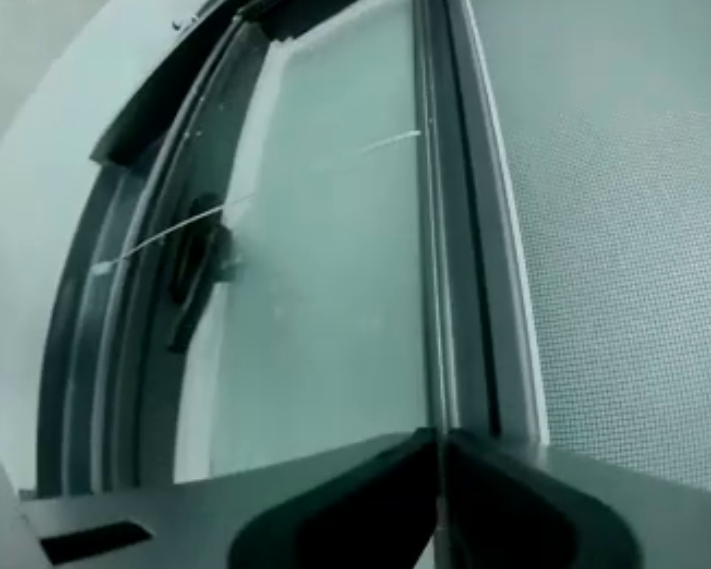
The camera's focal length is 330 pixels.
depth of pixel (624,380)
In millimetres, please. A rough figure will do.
around 122 mm

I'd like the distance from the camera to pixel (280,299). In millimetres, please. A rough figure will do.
around 284 mm

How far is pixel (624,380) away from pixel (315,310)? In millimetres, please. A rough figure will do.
around 204 mm

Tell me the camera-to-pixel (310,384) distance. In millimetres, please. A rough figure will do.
around 231 mm

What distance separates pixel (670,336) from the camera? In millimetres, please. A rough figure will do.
around 113 mm

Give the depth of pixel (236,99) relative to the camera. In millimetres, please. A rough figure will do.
around 431 mm

